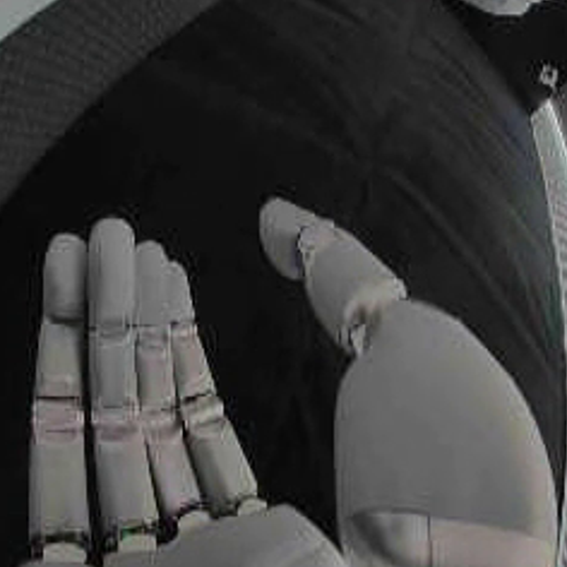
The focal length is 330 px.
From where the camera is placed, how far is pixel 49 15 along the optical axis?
0.141m

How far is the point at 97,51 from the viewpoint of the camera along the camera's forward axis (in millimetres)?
206

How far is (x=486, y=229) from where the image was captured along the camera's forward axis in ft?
4.180

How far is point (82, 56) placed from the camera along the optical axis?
19.3 cm

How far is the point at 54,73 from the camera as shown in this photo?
17.3cm

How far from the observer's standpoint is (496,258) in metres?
1.254

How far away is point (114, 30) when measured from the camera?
0.692 ft

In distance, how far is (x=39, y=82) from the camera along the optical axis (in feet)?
0.539

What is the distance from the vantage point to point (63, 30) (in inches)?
6.28
